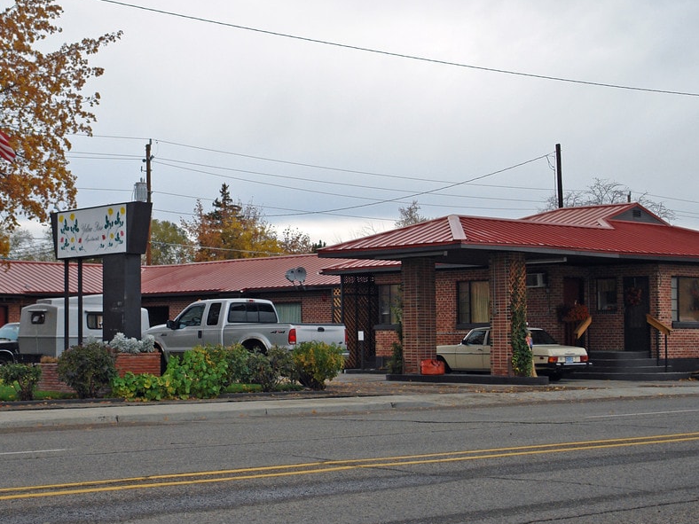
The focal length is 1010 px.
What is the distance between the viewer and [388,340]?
35.3 m

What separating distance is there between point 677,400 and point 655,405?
2.29m

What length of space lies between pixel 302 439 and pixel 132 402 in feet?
21.7

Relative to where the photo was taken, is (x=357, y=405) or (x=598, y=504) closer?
(x=598, y=504)

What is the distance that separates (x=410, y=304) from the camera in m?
28.3

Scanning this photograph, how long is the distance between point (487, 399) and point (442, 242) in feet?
15.2

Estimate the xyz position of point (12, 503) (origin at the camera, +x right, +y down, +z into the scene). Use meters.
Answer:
(-2.89, 2.08, 8.50)

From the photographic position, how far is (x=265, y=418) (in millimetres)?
17865

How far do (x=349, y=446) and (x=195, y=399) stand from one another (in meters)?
8.02

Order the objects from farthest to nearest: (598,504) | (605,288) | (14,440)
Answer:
1. (605,288)
2. (14,440)
3. (598,504)

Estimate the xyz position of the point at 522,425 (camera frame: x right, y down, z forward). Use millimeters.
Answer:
(2667, 2534, 15901)

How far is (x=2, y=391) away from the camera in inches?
817

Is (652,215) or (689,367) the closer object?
(689,367)

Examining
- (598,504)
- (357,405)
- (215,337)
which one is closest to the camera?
(598,504)

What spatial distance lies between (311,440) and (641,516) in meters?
6.35

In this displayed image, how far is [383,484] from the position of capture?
9.62 m

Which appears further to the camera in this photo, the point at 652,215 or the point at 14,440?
the point at 652,215

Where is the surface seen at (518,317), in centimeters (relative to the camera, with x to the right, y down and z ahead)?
(440, 146, 2680)

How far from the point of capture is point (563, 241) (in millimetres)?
28517

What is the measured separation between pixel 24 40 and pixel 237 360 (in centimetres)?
1250

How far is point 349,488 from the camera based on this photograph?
9.35 m

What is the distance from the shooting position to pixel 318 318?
40373 millimetres

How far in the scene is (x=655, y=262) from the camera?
30619mm
